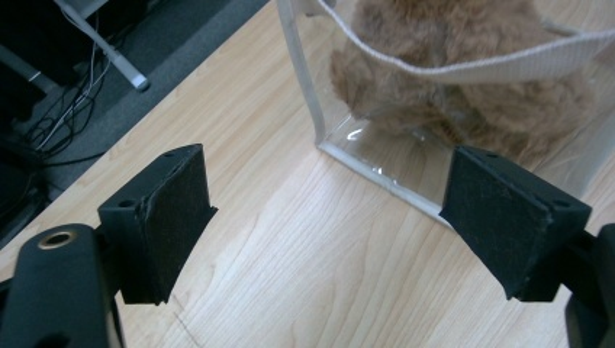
- Give a pixel on a bear, and its distance along the optical axis in centimeters.
- (461, 36), 17.6 centimetres
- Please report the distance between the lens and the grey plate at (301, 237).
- I can't spot any grey plate.
